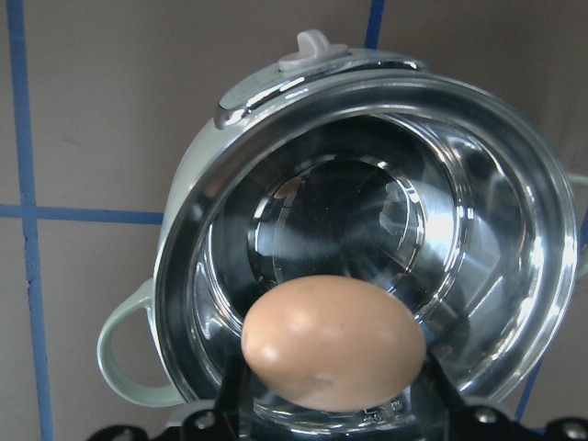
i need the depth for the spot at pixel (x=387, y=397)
About 13.8cm
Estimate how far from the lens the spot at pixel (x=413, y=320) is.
About 14.5cm
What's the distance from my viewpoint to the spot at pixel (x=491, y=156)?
About 24.2cm
